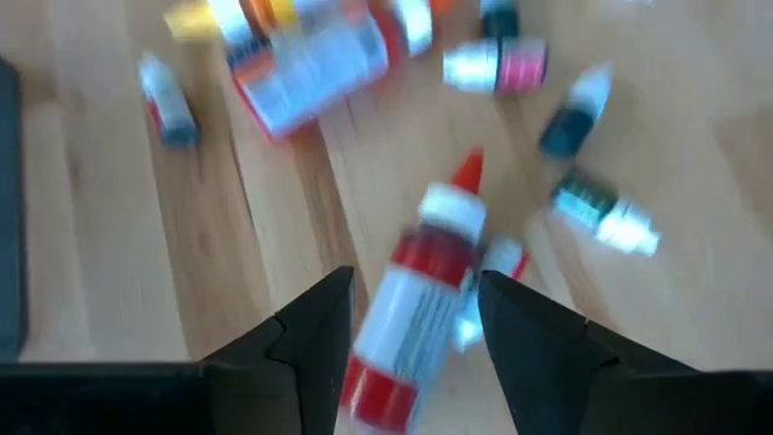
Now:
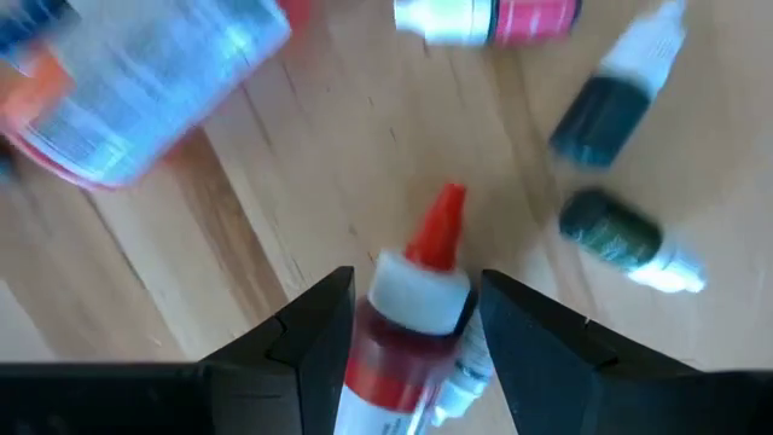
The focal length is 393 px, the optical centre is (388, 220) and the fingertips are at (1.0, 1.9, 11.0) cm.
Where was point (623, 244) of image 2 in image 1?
[589, 198]
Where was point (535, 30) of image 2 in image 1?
[521, 81]
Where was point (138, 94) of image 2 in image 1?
[304, 76]
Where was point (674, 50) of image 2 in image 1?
[606, 94]
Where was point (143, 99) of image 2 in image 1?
[305, 79]
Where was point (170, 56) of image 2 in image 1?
[325, 60]
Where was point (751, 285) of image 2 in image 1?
[695, 254]
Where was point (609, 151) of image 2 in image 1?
[573, 141]
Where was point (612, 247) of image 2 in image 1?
[584, 202]
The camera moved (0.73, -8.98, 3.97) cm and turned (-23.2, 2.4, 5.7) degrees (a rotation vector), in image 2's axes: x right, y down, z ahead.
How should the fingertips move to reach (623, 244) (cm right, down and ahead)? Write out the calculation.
Same point in image 1: (589, 198)
Lens distortion: small
Without the rotation = (589, 198) rotated by (23.2, -2.4, -5.7) degrees = (580, 5)
Shift in y = 5 - 244 = -239 px
Pixels from centre = 5 - 220 = -215 px
Depth = (focal length · move down - pixels from centre · move ahead) / shift = (393 · (-8.98) - (-215) · 3.97) / (-239) = (-3529.14 - (-853.55)) / (-239) = -2675.59 / (-239) = 11.2 cm
Right of the camera = (x - centre x) · depth / focal length = (623 - 388) · 11.2 / 393 = 6.7 cm
Down from the camera = (y - centre y) · depth / focal length = (244 - 220) · 11.2 / 393 = 0.7 cm
From the fingertips = (right, down, depth) - fingertips = (6.7, 0.7, 11.2) - (1.0, 1.9, 11.0) = (5.7, -1.2, 0.2) cm
If I closed now, would that point be between the fingertips? no
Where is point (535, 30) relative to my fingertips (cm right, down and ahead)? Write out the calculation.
Same point in image 1: (521, 81)
Lens distortion: small
Without the rotation = (521, 81) rotated by (23.2, -2.4, -5.7) degrees = (510, -155)
Shift in y = -155 - 30 = -185 px
Pixels from centre = -155 - 220 = -375 px
Depth = (focal length · move down - pixels from centre · move ahead) / shift = (393 · (-8.98) - (-375) · 3.97) / (-185) = (-3529.14 - (-1488.75)) / (-185) = -2040.39 / (-185) = 11.0 cm
Right of the camera = (x - centre x) · depth / focal length = (535 - 388) · 11.0 / 393 = 4.1 cm
Down from the camera = (y - centre y) · depth / focal length = (30 - 220) · 11.0 / 393 = -5.3 cm
From the fingertips = (right, down, depth) - fingertips = (4.1, -5.3, 11.0) - (1.0, 1.9, 11.0) = (3.1, -7.2, 0.0) cm
If I closed now, would that point be between the fingertips? no
